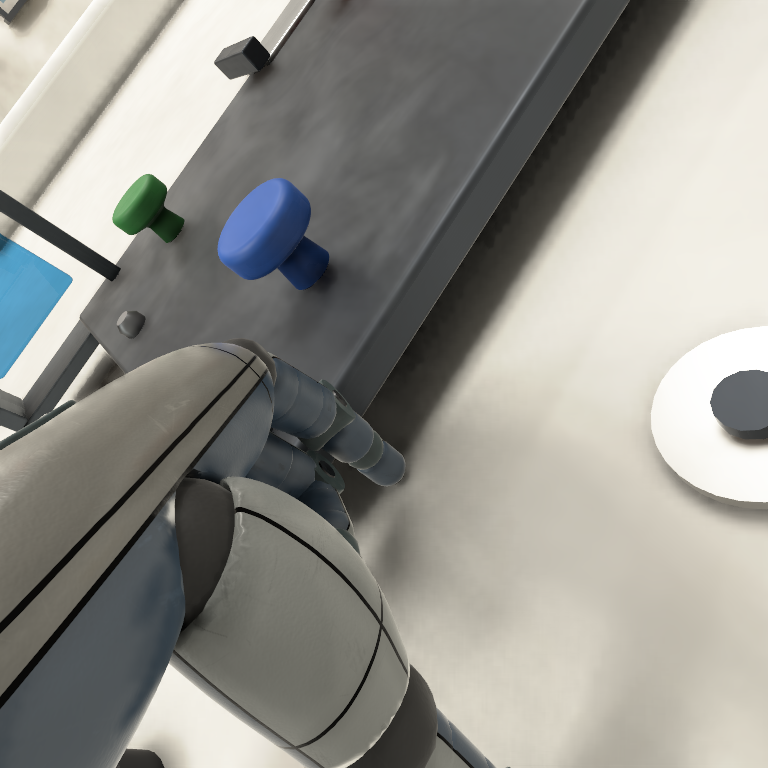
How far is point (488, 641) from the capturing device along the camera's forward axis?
0.155 meters

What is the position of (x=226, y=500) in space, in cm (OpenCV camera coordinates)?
(-2.3, 1.7, 8.4)

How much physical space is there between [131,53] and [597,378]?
1.447 metres

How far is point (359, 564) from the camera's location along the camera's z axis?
91 millimetres

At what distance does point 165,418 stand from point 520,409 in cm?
12.4

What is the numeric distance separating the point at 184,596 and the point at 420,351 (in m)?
0.165

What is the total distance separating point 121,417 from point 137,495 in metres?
0.016

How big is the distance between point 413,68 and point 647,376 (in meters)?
0.189

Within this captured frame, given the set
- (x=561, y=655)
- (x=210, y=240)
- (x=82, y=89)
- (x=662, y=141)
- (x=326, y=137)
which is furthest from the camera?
(x=82, y=89)

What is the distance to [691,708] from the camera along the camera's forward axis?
12.0 centimetres

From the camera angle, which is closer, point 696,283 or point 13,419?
point 696,283

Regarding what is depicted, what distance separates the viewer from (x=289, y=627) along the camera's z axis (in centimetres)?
7.9

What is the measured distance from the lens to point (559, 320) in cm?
19.1

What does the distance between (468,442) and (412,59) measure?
0.193 m

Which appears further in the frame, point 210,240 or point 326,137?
point 210,240

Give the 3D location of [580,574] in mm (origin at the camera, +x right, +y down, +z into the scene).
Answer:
(51, 49, 148)

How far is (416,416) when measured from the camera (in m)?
0.212

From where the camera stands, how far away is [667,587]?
0.439 ft

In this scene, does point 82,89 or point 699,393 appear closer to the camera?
point 699,393

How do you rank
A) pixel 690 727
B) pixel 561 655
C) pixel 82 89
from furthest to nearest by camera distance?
1. pixel 82 89
2. pixel 561 655
3. pixel 690 727

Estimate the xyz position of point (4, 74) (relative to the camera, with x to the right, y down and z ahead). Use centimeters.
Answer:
(-394.5, -321.7, 592.3)

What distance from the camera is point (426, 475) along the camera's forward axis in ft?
0.642

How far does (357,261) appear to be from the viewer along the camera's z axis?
0.216 meters
